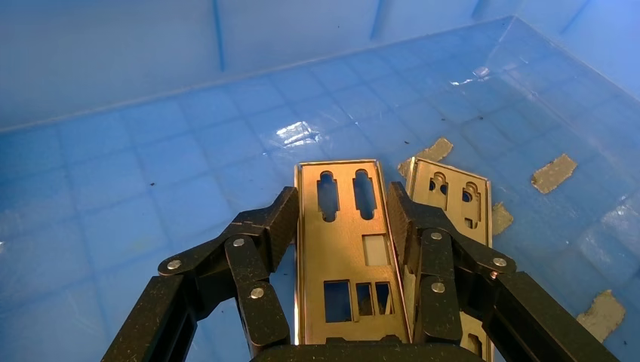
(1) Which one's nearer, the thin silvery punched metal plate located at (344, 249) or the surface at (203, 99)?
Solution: The thin silvery punched metal plate located at (344, 249).
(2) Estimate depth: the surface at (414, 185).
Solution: 19cm.
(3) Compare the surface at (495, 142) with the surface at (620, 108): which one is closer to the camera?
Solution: The surface at (495, 142).
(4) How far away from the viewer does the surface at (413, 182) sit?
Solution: 19cm.
